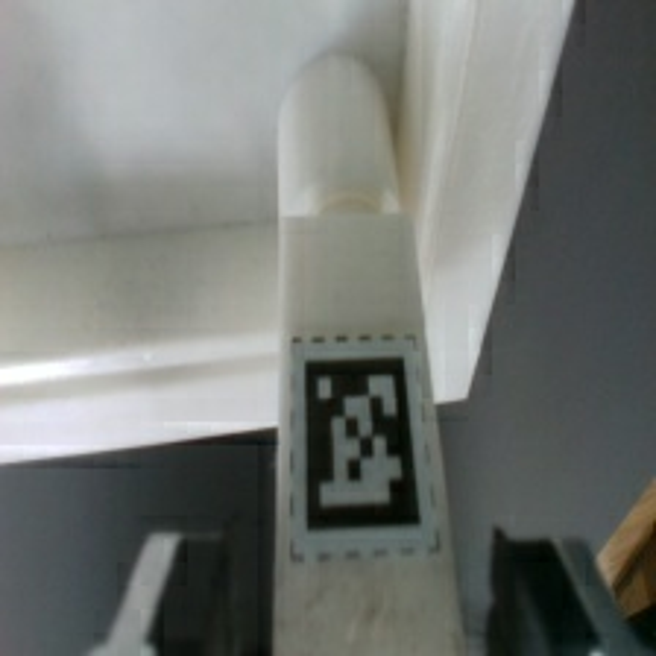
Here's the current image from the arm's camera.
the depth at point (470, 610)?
The depth of point (470, 610) is 39.5cm.
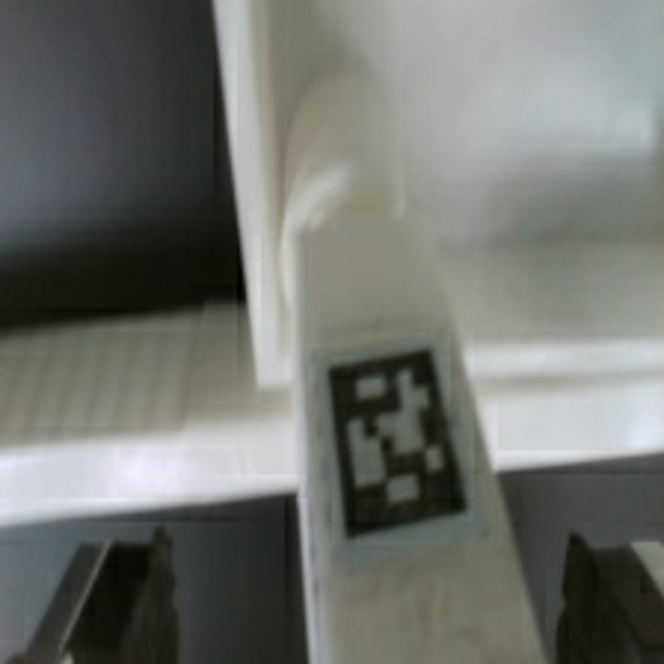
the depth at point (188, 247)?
The depth of point (188, 247) is 15.4cm.
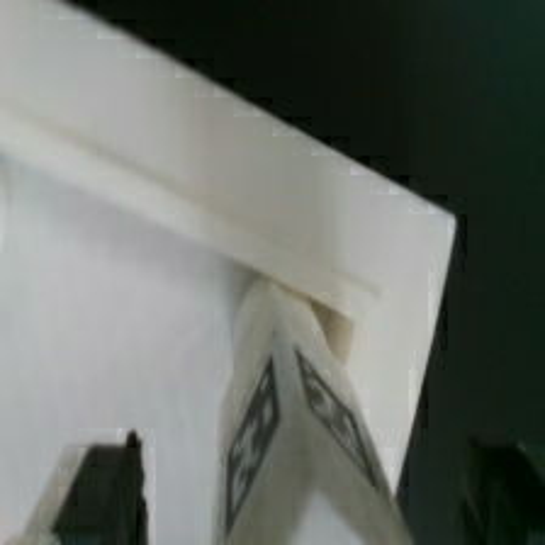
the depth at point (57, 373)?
The depth of point (57, 373) is 14.5cm.
